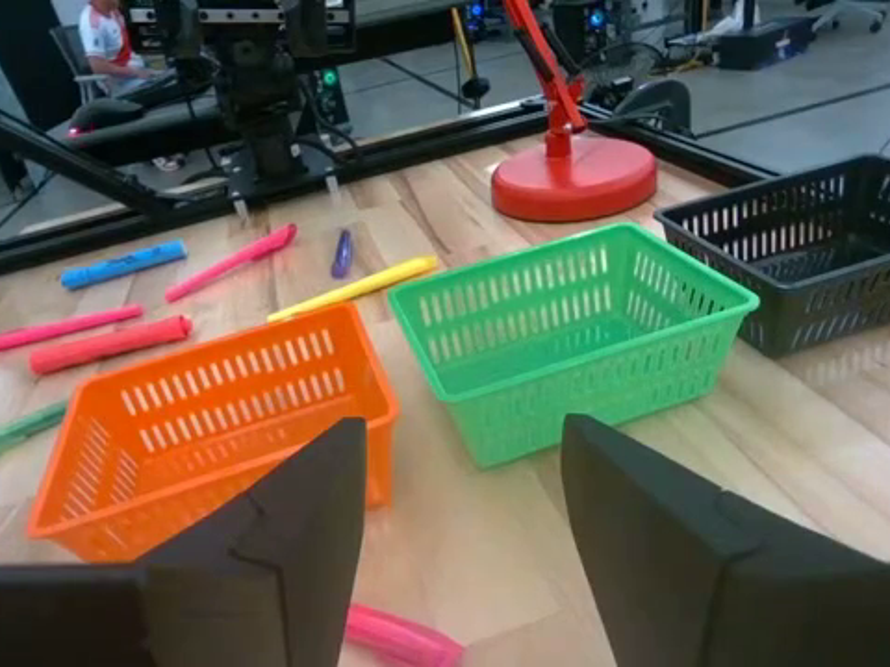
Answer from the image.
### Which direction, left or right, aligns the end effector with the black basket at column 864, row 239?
right

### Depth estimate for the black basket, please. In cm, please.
~38.9 cm

